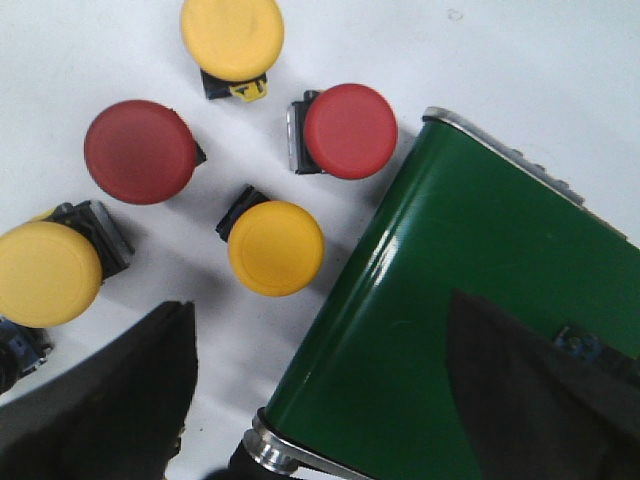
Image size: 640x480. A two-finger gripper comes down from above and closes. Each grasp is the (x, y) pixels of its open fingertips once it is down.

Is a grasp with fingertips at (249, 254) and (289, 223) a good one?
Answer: No

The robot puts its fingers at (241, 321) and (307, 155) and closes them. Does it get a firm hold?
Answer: No

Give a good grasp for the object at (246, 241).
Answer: [[214, 280], [322, 198]]

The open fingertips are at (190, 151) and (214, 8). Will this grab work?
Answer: No

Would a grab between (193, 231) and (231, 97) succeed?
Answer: No

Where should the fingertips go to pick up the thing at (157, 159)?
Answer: [[141, 225], [161, 82]]

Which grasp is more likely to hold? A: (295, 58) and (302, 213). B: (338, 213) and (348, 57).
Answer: B

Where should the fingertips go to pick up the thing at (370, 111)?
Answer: [[320, 68], [350, 200]]

